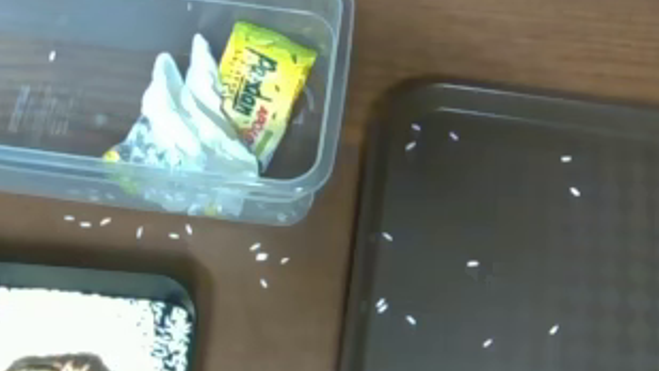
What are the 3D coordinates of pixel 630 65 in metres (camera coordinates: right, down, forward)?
(0.207, -0.083, 0.489)

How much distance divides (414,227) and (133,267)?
17.8 centimetres

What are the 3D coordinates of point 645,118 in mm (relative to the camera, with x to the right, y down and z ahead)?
(209, -45, 471)

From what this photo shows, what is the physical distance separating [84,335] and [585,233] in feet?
1.033

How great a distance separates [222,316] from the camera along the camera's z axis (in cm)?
41.9

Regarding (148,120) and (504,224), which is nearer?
(148,120)

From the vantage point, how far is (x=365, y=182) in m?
0.449

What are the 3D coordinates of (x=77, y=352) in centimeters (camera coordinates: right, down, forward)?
(-14.9, 9.9, 40.2)

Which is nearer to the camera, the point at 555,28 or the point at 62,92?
the point at 62,92

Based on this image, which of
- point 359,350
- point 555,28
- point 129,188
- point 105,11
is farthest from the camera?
point 555,28

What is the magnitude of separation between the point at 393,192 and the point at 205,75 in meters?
0.140

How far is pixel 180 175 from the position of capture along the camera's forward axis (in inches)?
13.81

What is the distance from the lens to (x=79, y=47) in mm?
473

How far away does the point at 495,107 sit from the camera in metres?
0.470

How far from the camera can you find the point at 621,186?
1.492 feet

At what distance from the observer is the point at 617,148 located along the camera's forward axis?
464 millimetres

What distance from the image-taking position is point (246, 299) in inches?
16.63

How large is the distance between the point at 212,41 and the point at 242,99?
44 millimetres

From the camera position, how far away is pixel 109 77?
18.38 inches

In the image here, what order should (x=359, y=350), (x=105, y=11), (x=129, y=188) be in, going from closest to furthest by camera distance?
1. (x=129, y=188)
2. (x=359, y=350)
3. (x=105, y=11)

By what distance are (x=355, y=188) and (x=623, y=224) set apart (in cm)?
17.1

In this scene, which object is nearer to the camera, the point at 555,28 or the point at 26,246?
the point at 26,246

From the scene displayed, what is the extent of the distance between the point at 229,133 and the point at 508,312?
0.201m
